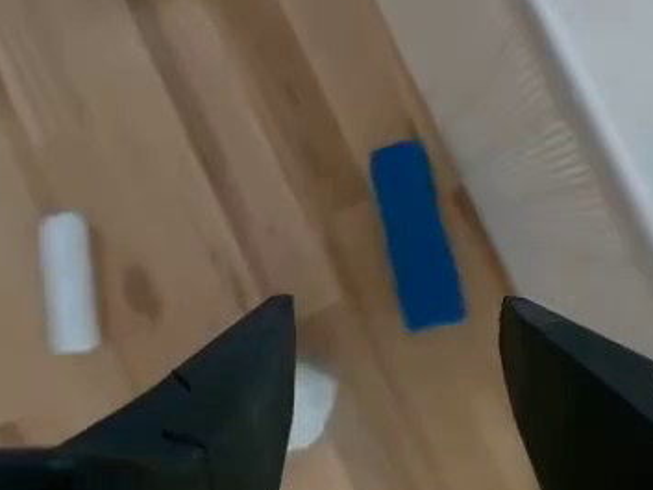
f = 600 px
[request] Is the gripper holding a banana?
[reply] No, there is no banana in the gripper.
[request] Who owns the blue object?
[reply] The photo doesn't show who owns the blue object, so I can't tell.
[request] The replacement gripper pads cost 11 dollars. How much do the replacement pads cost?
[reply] The replacement pads cost 11 dollars.
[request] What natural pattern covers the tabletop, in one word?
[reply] Woodgrain
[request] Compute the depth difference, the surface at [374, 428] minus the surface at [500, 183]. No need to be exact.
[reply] 10 centimetres.
